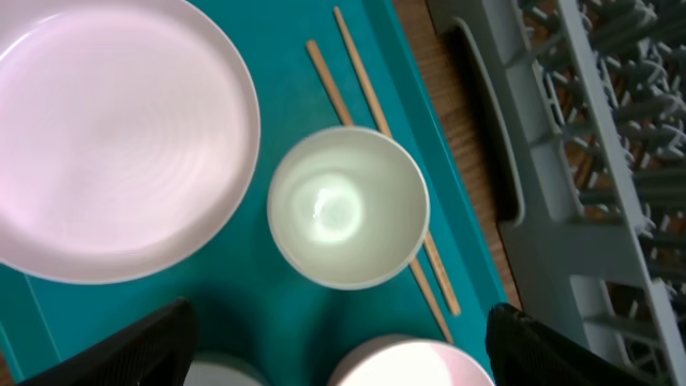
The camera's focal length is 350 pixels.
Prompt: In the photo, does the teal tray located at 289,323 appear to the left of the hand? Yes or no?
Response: yes

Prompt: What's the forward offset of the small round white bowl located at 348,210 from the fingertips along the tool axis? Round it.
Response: 10 cm

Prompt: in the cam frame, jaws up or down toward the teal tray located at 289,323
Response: down

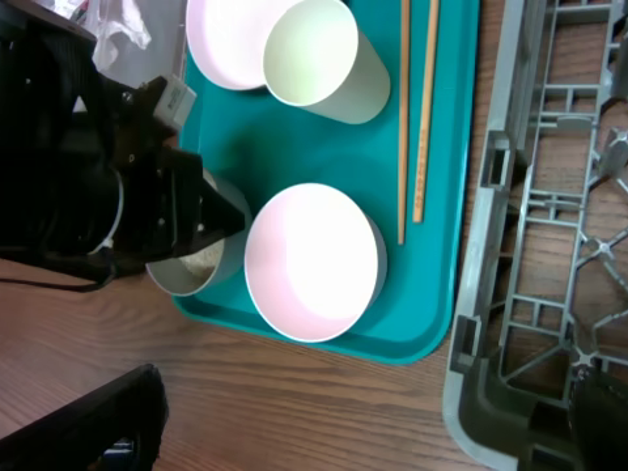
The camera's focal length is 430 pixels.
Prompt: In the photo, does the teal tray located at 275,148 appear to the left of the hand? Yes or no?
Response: yes

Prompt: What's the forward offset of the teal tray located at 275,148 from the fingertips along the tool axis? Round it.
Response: 33 cm

